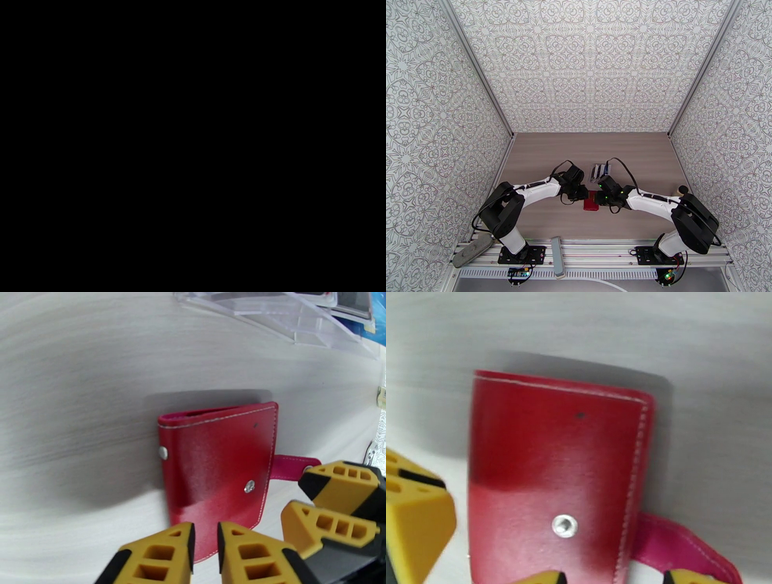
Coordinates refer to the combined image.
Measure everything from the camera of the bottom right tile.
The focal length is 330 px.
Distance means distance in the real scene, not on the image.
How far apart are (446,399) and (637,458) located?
0.108 meters

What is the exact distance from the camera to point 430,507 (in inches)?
3.73

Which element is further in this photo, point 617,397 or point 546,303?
point 546,303

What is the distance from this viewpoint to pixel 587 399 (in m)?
0.110

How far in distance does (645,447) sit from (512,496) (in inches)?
2.16

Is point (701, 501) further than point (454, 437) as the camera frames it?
No

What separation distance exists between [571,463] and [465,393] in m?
0.074

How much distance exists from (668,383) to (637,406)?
16 millimetres

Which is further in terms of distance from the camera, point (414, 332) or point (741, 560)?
point (414, 332)

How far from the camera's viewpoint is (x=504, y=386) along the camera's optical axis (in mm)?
122

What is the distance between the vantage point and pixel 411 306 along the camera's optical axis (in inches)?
6.81

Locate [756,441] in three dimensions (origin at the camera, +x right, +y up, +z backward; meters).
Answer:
(0.058, -0.002, -0.098)

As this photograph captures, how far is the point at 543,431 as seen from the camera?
0.383 ft

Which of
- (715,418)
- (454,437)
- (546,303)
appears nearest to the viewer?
(715,418)

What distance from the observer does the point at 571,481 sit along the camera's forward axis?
0.376 ft

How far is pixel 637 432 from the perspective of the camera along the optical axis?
0.105 metres

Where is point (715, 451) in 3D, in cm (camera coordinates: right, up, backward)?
(4.6, -0.5, -10.5)

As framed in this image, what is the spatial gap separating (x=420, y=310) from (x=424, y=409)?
0.060 meters

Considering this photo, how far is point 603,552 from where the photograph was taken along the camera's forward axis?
0.114m

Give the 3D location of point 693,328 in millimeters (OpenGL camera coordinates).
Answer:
(38, 37, -103)

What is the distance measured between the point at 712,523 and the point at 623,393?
0.184 ft

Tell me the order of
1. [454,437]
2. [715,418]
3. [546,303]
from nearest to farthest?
[715,418], [546,303], [454,437]

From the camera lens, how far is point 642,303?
0.361 feet
